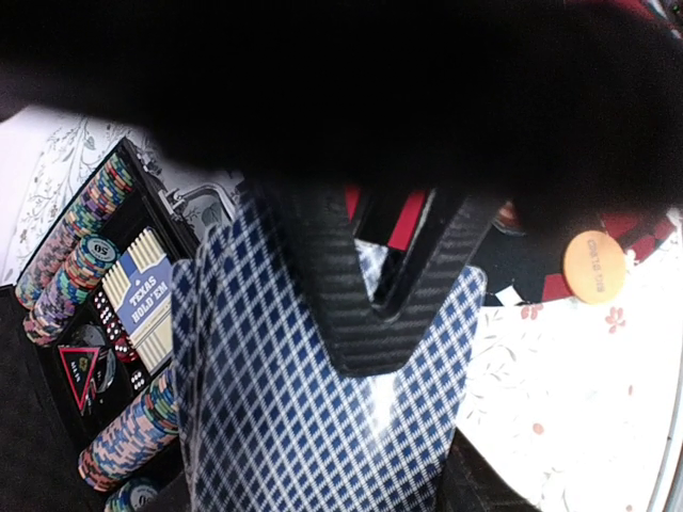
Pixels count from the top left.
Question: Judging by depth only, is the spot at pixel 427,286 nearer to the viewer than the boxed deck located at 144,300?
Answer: yes

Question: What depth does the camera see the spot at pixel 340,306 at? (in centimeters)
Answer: I'd say 6.1 centimeters.

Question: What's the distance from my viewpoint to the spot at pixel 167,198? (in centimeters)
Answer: Somewhere near 25.5 centimeters.

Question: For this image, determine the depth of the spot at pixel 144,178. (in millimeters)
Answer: Maybe 259 millimeters.

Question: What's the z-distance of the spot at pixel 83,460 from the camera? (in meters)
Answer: It's about 0.200 meters away.

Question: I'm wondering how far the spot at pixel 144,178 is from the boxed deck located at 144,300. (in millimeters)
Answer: approx 97 millimeters

